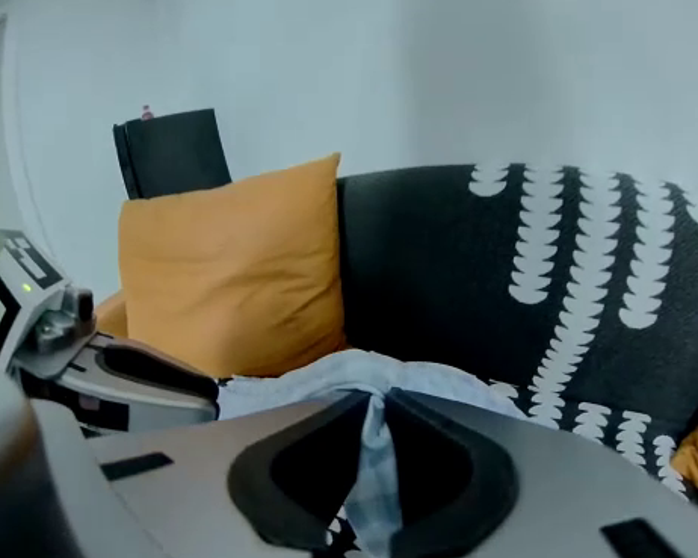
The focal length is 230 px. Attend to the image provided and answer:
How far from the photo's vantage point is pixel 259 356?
0.360 m

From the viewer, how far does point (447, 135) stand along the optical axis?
0.912 feet

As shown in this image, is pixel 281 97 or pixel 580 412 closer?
pixel 580 412

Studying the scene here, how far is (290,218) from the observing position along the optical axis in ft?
1.185

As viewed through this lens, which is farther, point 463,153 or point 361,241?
point 361,241

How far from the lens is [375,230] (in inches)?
14.02

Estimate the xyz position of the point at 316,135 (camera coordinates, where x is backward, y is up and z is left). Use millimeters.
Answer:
(-450, 307, 77)

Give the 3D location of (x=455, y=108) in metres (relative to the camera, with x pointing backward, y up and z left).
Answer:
(-0.251, 0.239, -0.139)

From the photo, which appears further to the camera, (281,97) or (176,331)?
(281,97)

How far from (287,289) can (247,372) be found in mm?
158

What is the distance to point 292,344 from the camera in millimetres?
362

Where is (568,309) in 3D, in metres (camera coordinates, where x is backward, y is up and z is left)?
(-0.186, -0.034, -0.244)

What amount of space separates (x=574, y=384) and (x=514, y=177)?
0.905 feet

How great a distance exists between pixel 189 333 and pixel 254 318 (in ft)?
0.424

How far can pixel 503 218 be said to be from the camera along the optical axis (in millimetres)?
225

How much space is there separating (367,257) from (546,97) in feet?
1.109

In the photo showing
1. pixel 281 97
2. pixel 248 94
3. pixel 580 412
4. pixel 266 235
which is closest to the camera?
pixel 580 412

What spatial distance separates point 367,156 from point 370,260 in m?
0.194

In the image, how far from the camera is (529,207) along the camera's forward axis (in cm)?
20.3

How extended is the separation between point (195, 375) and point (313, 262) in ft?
0.786

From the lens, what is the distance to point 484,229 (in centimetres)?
24.4

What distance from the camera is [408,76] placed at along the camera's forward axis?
0.884 feet

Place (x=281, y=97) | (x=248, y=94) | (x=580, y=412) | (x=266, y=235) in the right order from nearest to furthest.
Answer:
(x=580, y=412) < (x=266, y=235) < (x=281, y=97) < (x=248, y=94)
